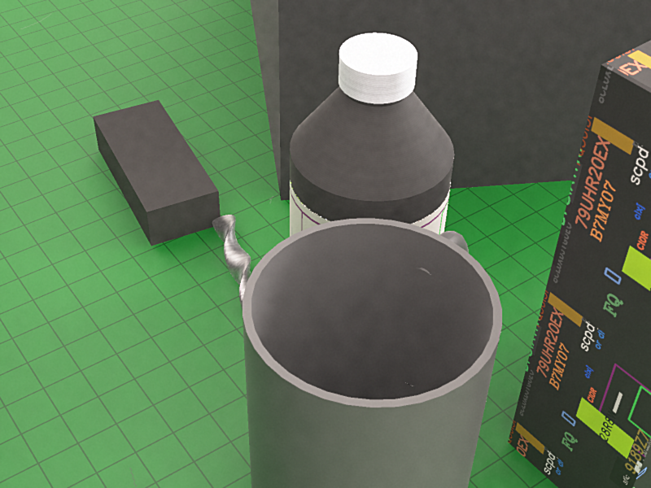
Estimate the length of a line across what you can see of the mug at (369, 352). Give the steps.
True size ≈ 8.4 cm
Edge pixels: (244, 352), (495, 352)
Apparent size = 495 - 244 = 251 px
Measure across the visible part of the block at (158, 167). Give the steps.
True size ≈ 4.4 cm
Edge pixels: (121, 189), (191, 150)
Apparent size = √((191 - 121)² + (189 - 150)²) = 80 px
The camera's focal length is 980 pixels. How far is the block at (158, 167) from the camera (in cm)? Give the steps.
Distance = focal length × true size / apparent size = 980 × 4.4 / 80 = 53.9 cm
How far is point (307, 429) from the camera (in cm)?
32.3
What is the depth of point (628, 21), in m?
0.496
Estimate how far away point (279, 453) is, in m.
0.344
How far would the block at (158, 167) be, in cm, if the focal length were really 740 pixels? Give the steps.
Distance = focal length × true size / apparent size = 740 × 4.4 / 80 = 40.7 cm
